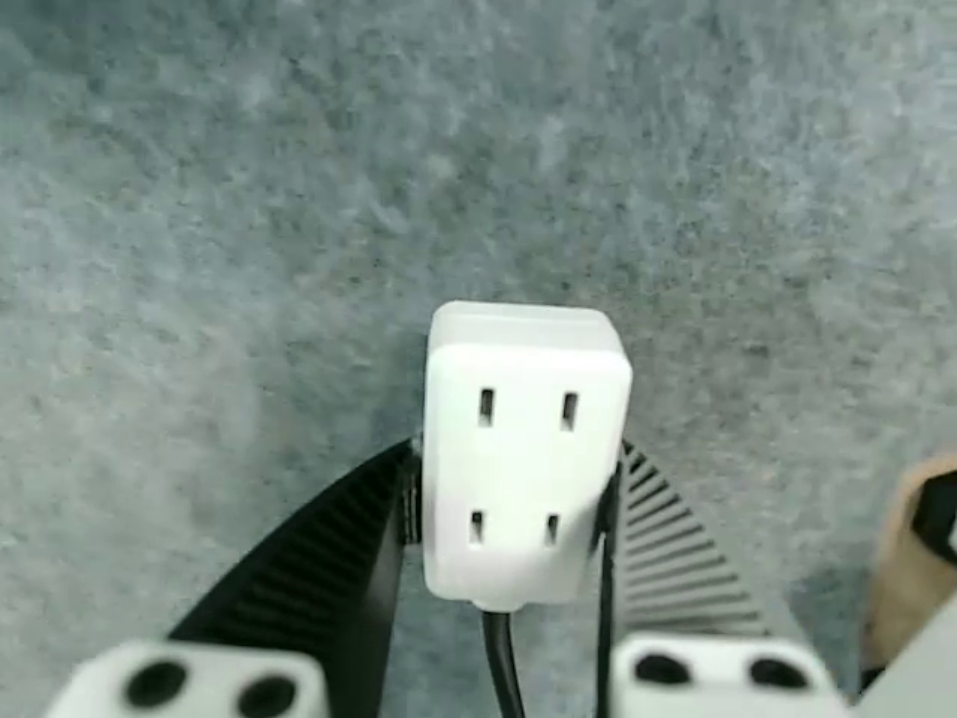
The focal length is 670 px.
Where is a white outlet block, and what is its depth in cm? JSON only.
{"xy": [524, 374], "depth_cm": 10.6}
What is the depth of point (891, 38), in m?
0.112
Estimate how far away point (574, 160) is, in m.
0.128
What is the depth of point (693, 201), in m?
0.127
